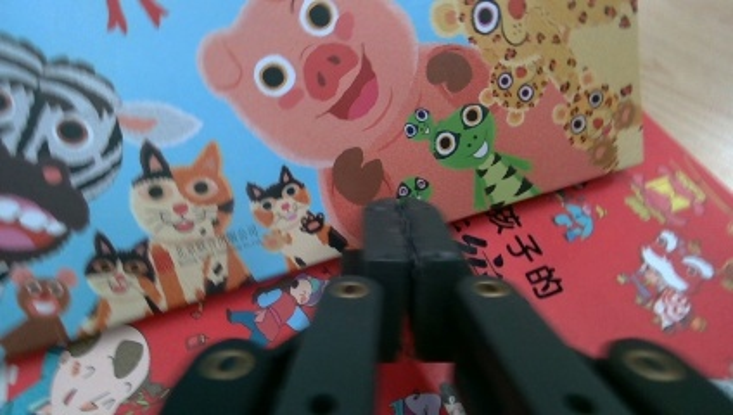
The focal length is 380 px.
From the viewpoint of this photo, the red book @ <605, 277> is 11 centimetres away.
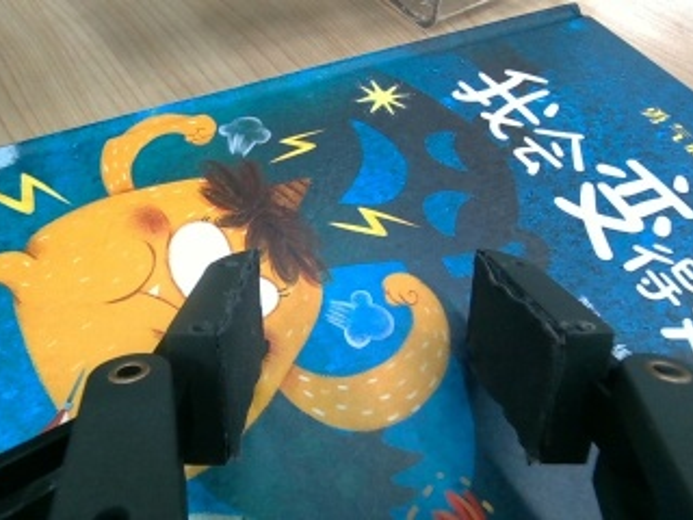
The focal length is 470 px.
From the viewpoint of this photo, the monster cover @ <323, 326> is 11 centimetres away.
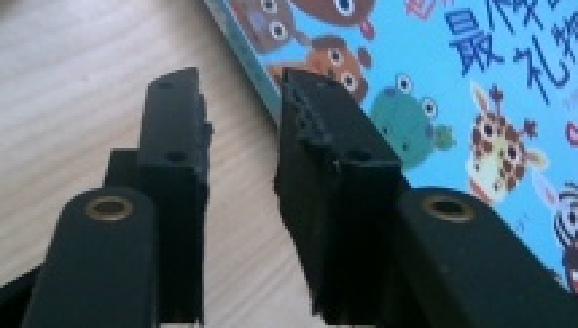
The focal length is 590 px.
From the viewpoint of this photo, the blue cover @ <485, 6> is 26 centimetres away.
